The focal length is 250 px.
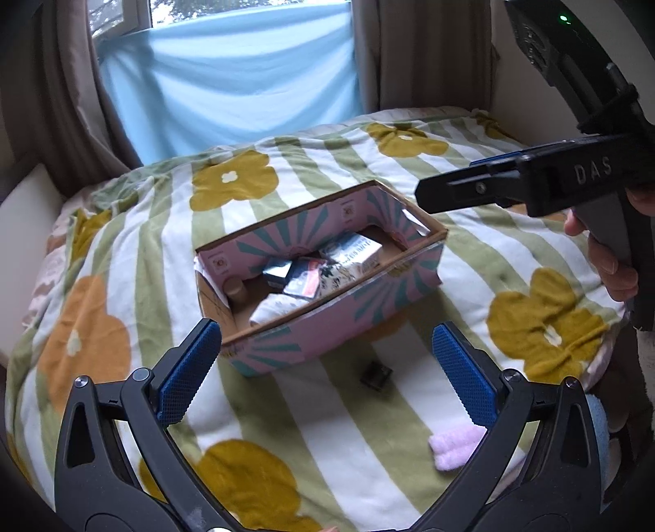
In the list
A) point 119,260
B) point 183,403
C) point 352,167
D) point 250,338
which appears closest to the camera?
point 183,403

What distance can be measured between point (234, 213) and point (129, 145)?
73.8cm

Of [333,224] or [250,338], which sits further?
[333,224]

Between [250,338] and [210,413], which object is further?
[210,413]

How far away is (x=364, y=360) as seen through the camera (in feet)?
1.044

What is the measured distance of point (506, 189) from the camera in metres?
0.074

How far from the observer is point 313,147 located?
745mm

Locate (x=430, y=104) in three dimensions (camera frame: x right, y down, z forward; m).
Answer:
(0.499, -0.712, 1.014)

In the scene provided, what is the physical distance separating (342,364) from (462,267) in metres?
0.248

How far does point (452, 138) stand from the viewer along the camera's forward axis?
30.79 inches

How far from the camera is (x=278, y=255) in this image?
40.6 cm

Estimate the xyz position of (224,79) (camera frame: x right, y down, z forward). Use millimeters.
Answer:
(-426, -700, 796)

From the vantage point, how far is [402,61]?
817 millimetres

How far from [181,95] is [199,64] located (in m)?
0.153

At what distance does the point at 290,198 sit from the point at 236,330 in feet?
1.071

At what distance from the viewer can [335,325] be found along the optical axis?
287 millimetres

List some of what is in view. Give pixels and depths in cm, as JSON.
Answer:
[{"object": "small dark box", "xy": [277, 272], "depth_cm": 37.3}]

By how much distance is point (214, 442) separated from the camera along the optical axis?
9.30 inches
